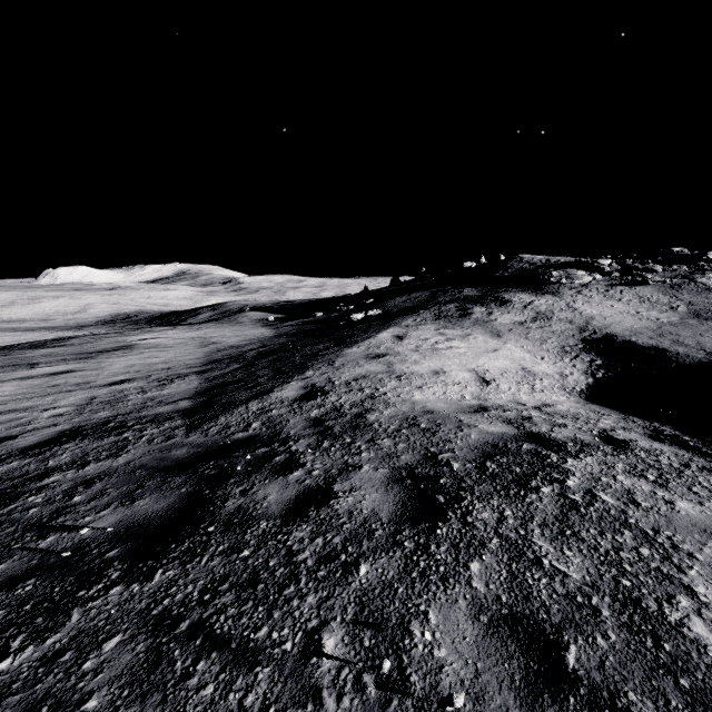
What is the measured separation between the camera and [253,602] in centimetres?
217

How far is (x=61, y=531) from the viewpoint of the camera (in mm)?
3115

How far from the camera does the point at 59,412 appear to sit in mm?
7125

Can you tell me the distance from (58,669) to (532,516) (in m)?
3.11

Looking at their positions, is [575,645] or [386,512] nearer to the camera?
[575,645]

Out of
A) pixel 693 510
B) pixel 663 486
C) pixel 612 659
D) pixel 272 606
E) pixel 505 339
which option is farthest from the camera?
pixel 505 339

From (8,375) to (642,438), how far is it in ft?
49.4

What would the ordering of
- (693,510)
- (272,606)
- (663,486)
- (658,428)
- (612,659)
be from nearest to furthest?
(612,659)
(272,606)
(693,510)
(663,486)
(658,428)

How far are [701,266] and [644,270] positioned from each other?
3.19 metres

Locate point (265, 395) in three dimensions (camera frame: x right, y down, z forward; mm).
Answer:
(-1774, 773, 6965)

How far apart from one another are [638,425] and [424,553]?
546 cm

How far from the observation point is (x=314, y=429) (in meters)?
5.26

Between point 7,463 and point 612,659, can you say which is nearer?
point 612,659

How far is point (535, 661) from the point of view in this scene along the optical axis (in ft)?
5.58

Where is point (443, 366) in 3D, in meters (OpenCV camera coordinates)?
(2.22, 0.27, 9.04)

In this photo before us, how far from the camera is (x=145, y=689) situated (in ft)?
5.58

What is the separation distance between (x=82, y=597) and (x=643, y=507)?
4121mm

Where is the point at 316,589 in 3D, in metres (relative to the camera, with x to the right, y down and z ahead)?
(-0.25, 1.46, 2.24)

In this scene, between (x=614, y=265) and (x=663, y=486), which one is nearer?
(x=663, y=486)

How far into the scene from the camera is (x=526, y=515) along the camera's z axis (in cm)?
284

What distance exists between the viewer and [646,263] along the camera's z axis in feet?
82.1

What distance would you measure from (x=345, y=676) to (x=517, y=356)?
1073cm

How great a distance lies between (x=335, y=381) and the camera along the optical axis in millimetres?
7707
